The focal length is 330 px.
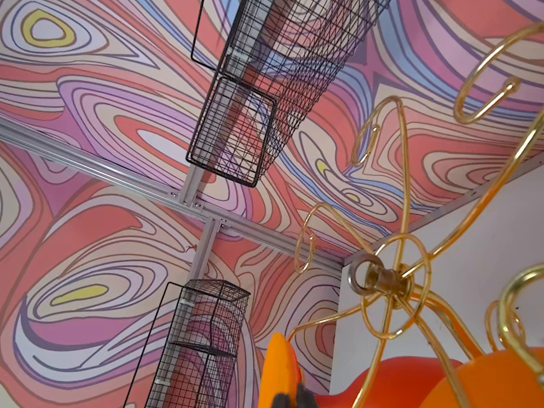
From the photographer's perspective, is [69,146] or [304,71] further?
[69,146]

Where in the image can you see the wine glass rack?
(381,279)

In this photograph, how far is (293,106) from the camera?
1.761ft

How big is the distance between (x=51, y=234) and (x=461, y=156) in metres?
0.82

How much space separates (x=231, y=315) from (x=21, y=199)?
506 millimetres

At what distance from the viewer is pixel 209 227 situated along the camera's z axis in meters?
0.85

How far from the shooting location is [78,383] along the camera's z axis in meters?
0.64

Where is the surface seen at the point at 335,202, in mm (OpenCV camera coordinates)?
(143, -3, 739)

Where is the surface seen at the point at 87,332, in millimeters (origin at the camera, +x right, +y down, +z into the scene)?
(-371, 245, 681)

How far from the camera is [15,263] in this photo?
2.259 feet

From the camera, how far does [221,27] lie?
0.49m

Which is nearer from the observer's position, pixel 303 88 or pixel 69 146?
pixel 303 88

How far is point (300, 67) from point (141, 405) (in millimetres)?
660

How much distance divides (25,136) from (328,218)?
2.307 feet

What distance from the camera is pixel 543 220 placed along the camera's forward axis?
1.425 ft

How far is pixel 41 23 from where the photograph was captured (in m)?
0.56

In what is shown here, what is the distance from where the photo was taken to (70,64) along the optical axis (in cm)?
61.1

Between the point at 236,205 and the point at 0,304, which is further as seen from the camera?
the point at 236,205
